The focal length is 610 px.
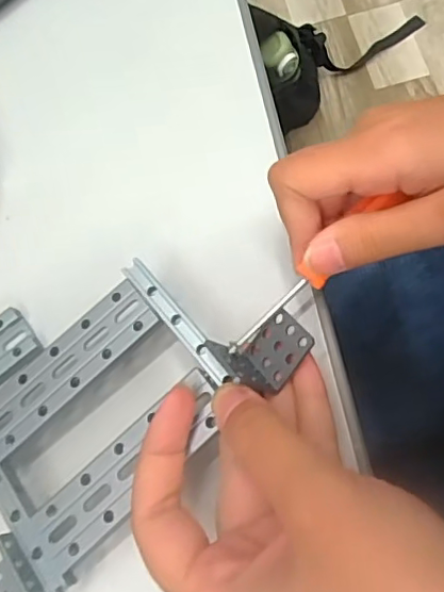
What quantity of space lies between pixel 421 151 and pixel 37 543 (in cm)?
19.6

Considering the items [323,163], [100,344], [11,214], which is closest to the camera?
[323,163]

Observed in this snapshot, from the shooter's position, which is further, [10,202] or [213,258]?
[10,202]

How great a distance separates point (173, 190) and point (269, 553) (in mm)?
167

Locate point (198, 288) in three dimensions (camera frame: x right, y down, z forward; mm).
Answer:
(-9, -5, 273)

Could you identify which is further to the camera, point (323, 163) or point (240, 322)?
point (240, 322)

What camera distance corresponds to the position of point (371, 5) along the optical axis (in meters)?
1.013

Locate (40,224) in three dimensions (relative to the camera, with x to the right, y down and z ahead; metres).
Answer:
(-0.085, -0.036, 0.302)

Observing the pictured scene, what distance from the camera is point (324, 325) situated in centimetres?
25.9

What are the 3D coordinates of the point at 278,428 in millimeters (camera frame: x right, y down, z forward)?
(19, 42, 204)

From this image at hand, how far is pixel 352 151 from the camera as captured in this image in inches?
8.43

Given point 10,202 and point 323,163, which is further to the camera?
point 10,202

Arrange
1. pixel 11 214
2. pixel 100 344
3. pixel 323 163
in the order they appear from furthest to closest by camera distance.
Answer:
1. pixel 11 214
2. pixel 100 344
3. pixel 323 163

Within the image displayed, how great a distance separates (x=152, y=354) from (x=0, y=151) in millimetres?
136

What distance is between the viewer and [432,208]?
212 mm

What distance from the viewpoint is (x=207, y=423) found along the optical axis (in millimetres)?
233

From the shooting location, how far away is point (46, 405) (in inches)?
9.96

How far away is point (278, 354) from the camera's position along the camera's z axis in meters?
0.239

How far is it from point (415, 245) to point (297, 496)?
0.324ft

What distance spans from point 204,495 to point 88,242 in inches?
4.89

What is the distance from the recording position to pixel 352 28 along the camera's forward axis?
0.990 m

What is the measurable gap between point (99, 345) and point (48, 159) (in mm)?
116

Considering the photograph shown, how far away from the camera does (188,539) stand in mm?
208
